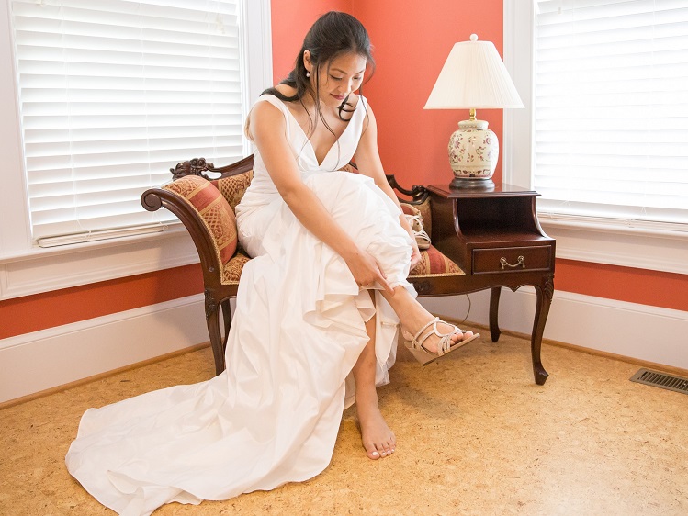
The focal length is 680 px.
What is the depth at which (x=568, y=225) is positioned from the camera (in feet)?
9.82

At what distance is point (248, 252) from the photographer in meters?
2.60

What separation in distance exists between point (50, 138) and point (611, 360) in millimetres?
2465

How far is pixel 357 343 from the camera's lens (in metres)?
2.16

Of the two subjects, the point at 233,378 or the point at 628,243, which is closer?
the point at 233,378

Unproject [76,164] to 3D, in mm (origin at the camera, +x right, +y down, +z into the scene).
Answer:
(-1060, -370, 2725)

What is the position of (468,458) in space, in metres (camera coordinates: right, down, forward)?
(0.38, 0.62, 2.10)

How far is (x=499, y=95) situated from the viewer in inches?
107

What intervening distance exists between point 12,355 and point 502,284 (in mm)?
1877

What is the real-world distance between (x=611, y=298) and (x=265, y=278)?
161 cm

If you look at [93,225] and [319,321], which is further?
[93,225]

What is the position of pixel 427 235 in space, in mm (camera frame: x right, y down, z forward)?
(354, -95, 2883)

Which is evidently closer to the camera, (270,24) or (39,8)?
(39,8)

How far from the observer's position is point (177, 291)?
3.13 meters

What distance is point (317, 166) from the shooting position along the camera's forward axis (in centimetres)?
253

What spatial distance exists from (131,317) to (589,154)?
2088 mm

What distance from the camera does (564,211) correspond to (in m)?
3.03

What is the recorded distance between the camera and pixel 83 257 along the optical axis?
2.76 meters

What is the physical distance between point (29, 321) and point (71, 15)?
1193 millimetres

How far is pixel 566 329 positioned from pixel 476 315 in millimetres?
499

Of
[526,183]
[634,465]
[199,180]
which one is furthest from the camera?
[526,183]

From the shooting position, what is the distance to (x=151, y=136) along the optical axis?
2.95 m

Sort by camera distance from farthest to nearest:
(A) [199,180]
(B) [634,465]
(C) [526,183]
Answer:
(C) [526,183], (A) [199,180], (B) [634,465]
